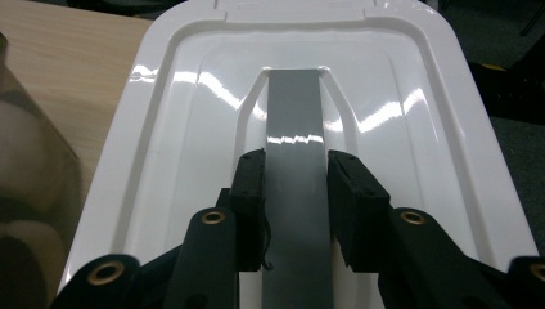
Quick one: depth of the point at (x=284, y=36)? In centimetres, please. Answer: 20.9 centimeters
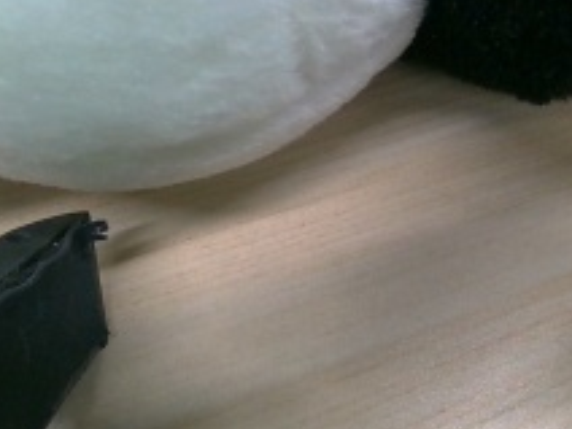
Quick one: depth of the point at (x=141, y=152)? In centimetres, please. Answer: 7.0 centimeters
